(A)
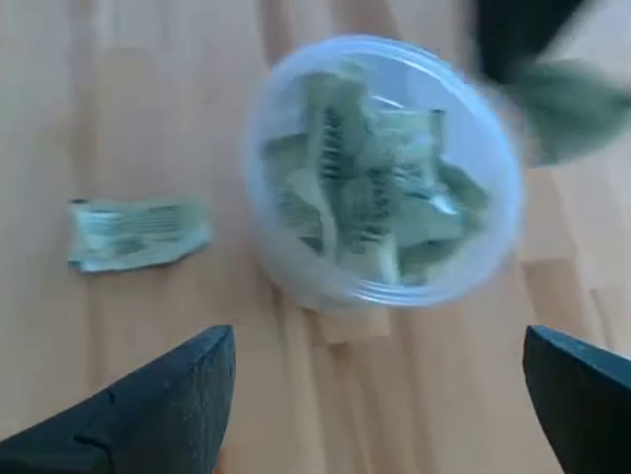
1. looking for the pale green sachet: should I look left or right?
left
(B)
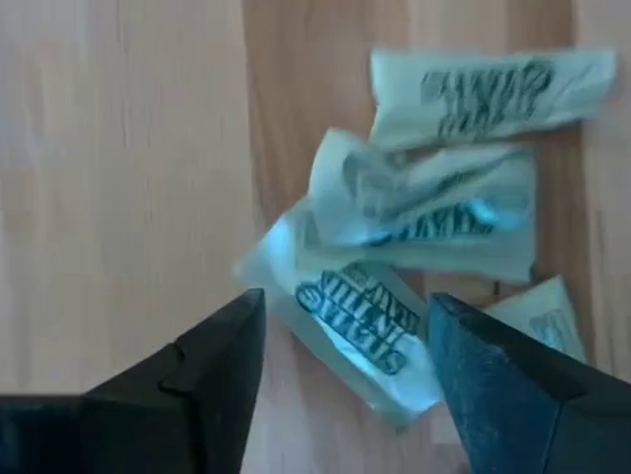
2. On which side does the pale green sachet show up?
right
